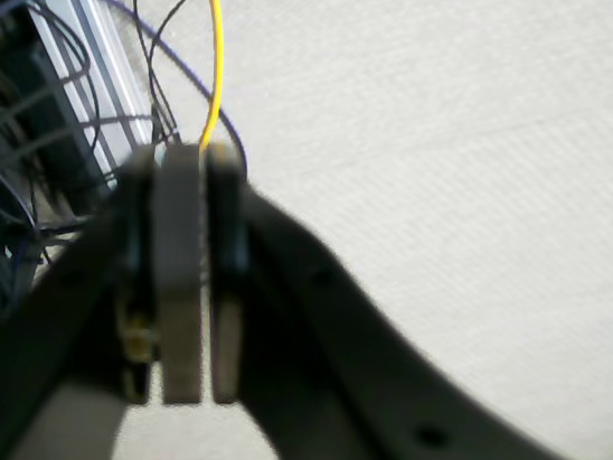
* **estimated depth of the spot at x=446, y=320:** 844 mm
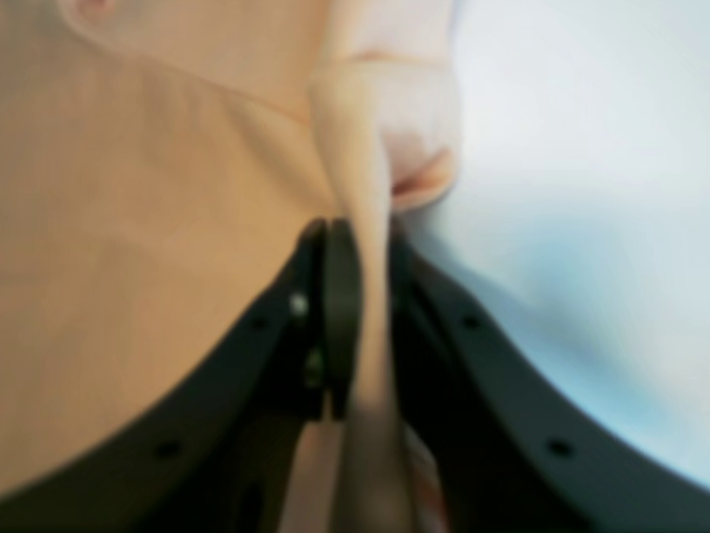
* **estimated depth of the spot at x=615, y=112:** 124 mm
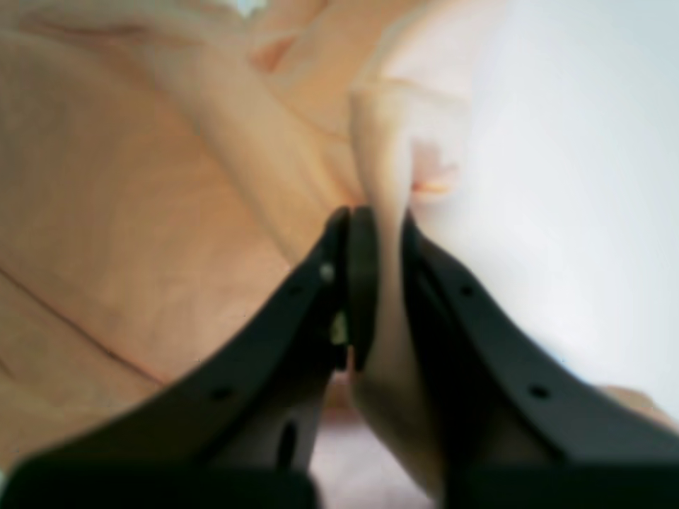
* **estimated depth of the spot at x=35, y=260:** 255 mm
